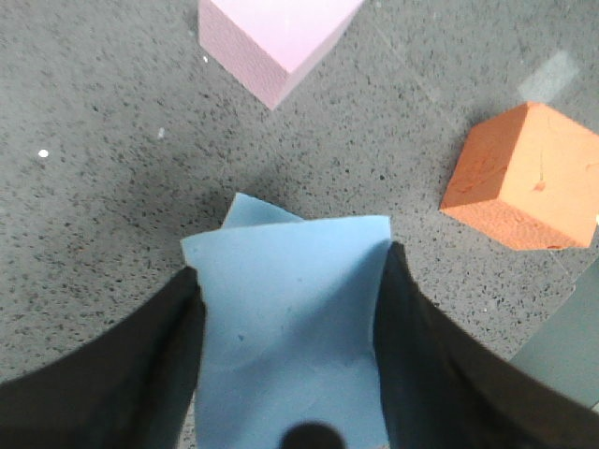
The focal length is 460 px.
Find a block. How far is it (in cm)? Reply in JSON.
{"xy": [522, 186], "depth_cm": 23.9}
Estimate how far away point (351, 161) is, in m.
0.287
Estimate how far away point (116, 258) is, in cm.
25.1
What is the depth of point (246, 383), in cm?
11.4
